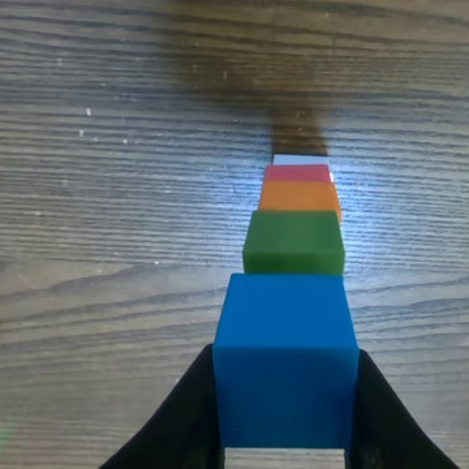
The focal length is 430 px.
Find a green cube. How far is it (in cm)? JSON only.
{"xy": [295, 241], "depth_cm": 11.3}
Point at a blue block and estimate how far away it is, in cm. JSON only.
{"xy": [287, 344], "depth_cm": 8.0}
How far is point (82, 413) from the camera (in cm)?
27.5
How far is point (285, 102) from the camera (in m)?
0.19
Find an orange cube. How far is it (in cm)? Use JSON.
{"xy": [289, 196], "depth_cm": 13.8}
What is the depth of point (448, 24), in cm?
17.5
